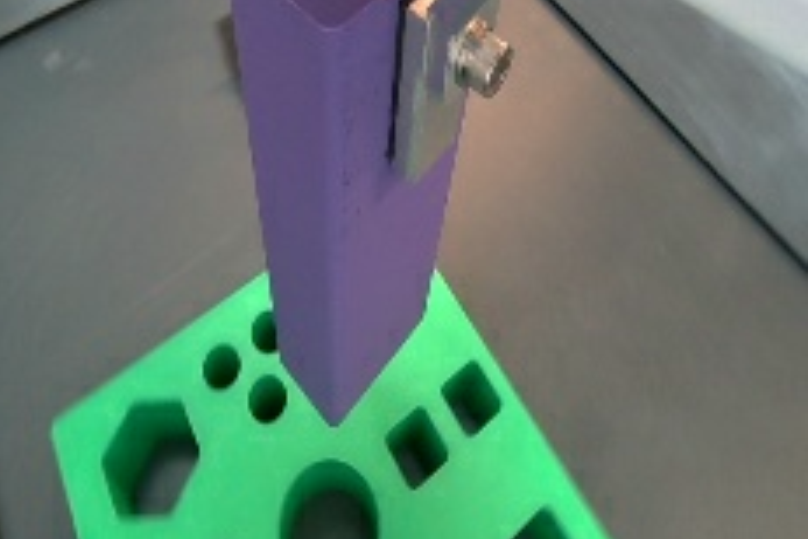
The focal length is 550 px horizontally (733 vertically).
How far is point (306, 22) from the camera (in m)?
0.110
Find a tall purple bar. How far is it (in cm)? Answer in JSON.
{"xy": [341, 155], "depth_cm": 13.0}
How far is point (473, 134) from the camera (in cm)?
45.8
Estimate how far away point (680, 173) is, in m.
0.440
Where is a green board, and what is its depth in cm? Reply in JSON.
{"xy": [442, 523], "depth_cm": 28.4}
